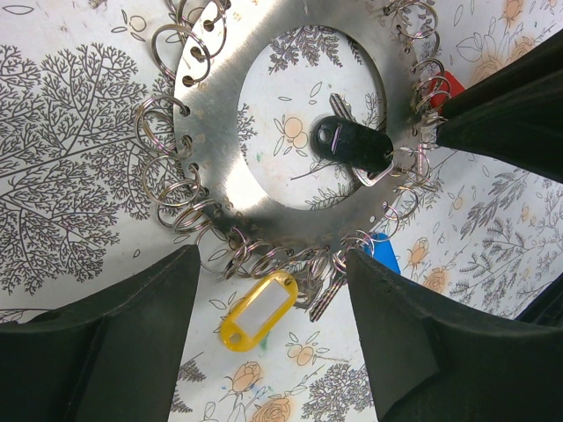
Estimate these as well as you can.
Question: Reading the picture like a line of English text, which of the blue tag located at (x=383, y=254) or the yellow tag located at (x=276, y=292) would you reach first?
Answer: the yellow tag

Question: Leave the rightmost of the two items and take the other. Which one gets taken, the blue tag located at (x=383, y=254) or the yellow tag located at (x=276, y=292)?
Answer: the yellow tag

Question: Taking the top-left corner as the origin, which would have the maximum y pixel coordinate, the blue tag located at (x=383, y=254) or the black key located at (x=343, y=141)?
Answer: the blue tag

